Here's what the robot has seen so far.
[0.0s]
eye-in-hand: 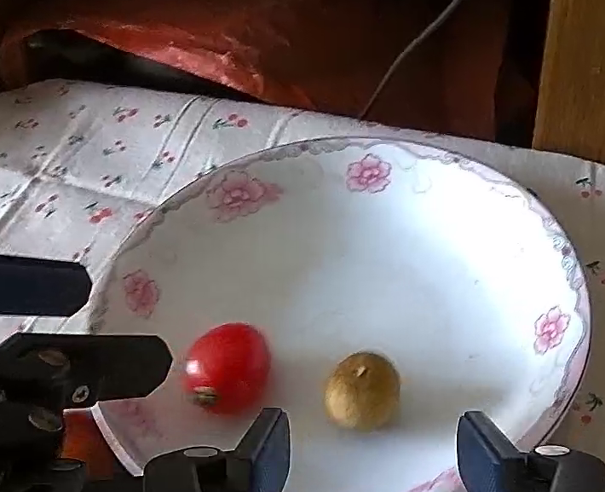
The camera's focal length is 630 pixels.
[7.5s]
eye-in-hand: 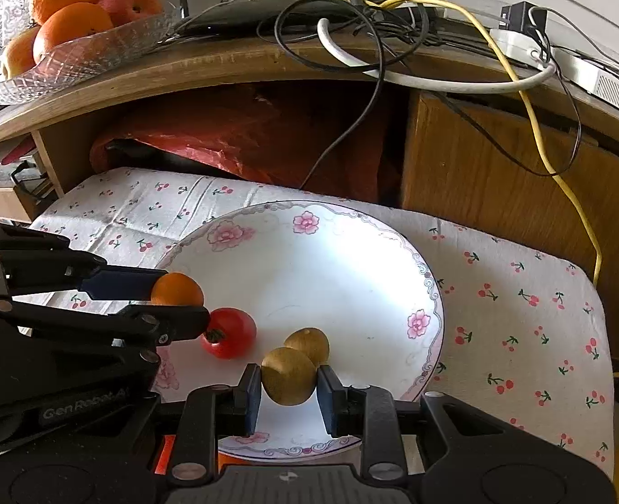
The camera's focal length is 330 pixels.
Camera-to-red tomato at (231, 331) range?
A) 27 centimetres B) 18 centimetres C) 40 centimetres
B) 18 centimetres
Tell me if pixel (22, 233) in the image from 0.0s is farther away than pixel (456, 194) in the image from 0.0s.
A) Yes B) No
A) Yes
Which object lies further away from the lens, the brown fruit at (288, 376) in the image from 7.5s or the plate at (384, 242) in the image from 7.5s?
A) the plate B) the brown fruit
A) the plate
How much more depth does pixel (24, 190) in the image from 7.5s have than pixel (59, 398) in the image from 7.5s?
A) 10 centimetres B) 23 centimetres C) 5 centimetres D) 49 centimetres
B) 23 centimetres
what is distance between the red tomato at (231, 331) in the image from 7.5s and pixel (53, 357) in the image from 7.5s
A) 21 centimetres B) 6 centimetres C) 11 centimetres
C) 11 centimetres
